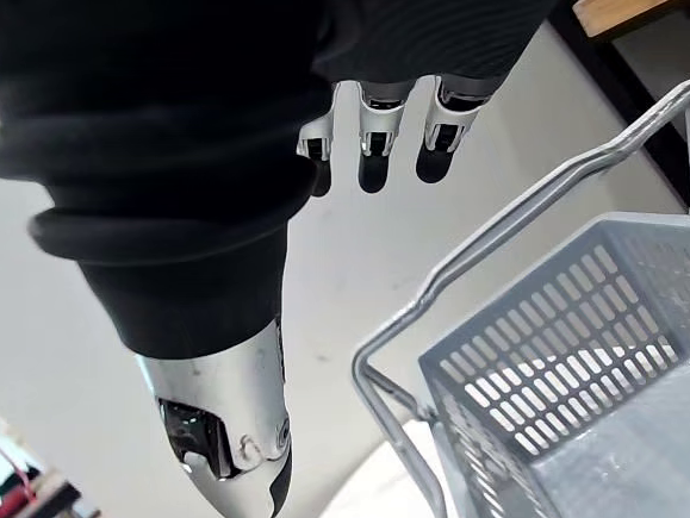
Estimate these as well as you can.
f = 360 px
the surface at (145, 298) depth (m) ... 0.061
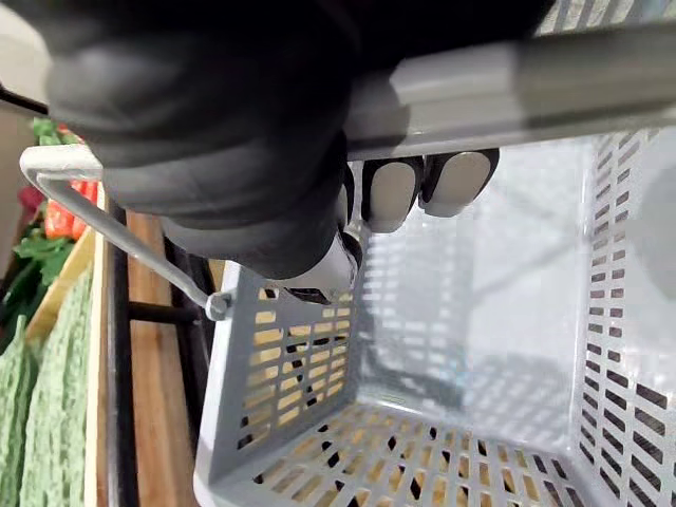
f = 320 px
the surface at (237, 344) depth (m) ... 0.214
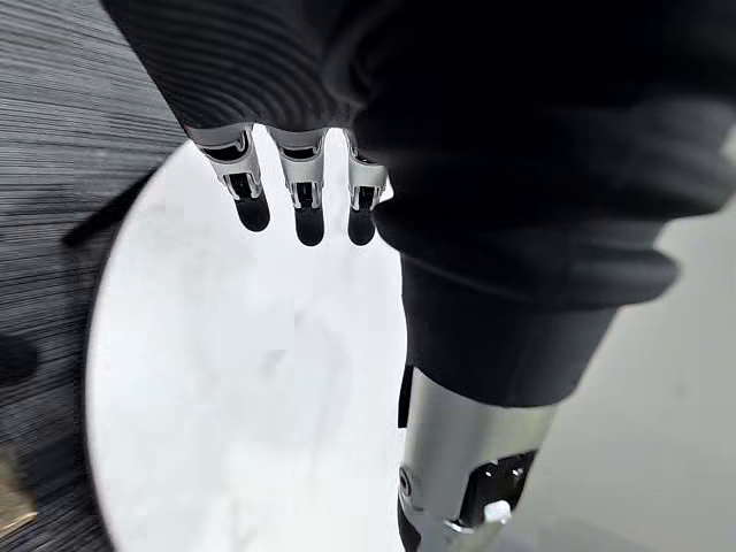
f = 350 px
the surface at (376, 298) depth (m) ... 0.539
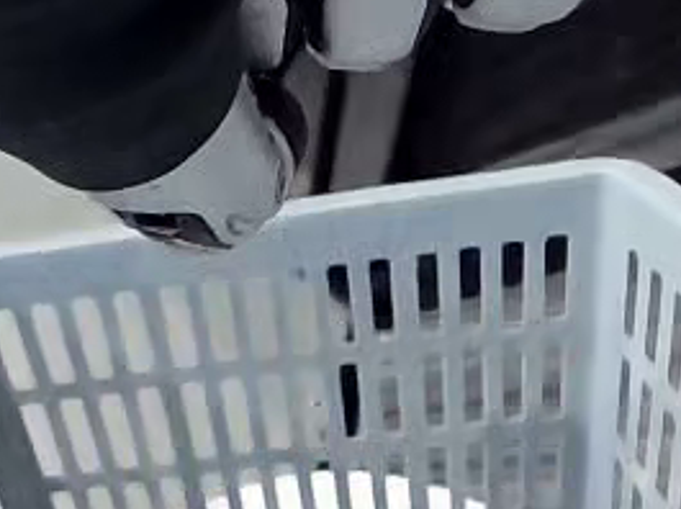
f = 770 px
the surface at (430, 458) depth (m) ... 0.362
